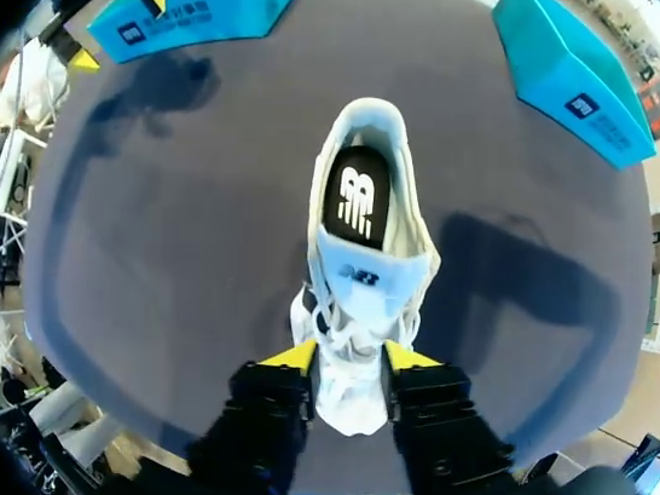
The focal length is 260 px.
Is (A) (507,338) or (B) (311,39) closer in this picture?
(A) (507,338)

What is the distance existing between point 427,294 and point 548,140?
1.093 feet

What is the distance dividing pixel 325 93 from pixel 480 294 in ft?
0.995

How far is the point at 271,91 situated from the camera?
0.887ft

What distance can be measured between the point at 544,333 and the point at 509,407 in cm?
11.9

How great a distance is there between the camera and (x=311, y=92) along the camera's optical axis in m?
0.270

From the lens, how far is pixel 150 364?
247 millimetres

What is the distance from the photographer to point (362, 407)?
186 millimetres

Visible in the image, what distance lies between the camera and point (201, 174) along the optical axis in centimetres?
26.3

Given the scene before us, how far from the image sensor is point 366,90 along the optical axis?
27.1cm

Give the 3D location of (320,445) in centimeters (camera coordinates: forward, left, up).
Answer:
(24.1, 1.7, -24.0)

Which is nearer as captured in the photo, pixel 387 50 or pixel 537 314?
pixel 537 314

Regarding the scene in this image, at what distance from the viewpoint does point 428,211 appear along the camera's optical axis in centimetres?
26.1

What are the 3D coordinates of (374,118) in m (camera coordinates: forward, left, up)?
(0.155, -0.028, 0.088)

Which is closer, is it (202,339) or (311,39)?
(202,339)

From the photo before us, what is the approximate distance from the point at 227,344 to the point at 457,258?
0.271 meters

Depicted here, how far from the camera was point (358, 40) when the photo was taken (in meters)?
0.278

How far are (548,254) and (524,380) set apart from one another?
7.27 inches

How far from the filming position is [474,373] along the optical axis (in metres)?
0.248

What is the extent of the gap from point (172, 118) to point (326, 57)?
22.6 centimetres

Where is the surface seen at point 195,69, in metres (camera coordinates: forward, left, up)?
(0.274, 0.210, 0.265)
